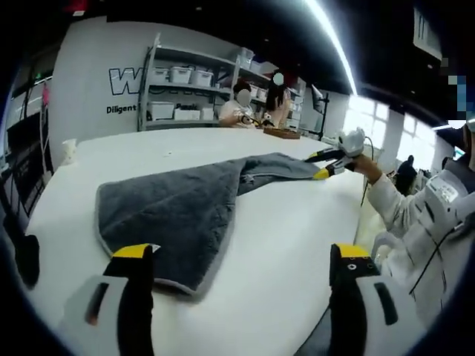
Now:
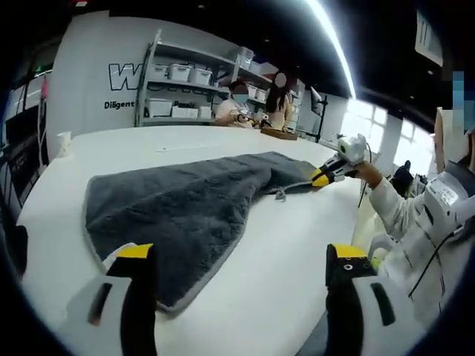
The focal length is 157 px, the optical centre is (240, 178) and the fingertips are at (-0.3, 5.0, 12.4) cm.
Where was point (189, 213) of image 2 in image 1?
[197, 217]
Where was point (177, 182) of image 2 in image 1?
[184, 187]
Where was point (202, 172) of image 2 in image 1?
[207, 176]
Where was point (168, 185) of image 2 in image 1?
[175, 190]
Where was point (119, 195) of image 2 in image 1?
[130, 201]
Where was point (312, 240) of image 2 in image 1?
[312, 235]
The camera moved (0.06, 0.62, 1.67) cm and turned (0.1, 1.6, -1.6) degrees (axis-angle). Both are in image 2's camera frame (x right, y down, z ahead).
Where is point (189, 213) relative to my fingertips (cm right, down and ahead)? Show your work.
Match in image 1: (197, 217)
Lens distortion: small
Corrected for the turn = (197, 217) rotated by (-0.1, -1.6, 1.6) degrees = (191, 216)
Shift in y = 216 − 213 = 3 px, too small to triangulate
Depth by eye ≈ 22.0 cm
Right of the camera ≈ -7.6 cm
Down from the camera ≈ 5.3 cm
Offset = (right, down, depth) − fingertips = (-7.6, 5.3, 22.0) − (-0.3, 5.0, 12.4) = (-7.3, 0.3, 9.6) cm
Between the fingers? no
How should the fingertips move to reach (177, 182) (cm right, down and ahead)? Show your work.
Match in image 1: (184, 187)
Lens distortion: small
Corrected for the turn = (184, 187) rotated by (-0.1, -1.6, 1.6) degrees = (179, 186)
Shift in y = 186 − 182 = 4 px, too small to triangulate
Depth by eye ≈ 29.7 cm
Right of the camera ≈ -12.7 cm
Down from the camera ≈ 0.9 cm
Offset = (right, down, depth) − fingertips = (-12.7, 0.9, 29.7) − (-0.3, 5.0, 12.4) = (-12.4, -4.1, 17.3) cm
Between the fingers? no
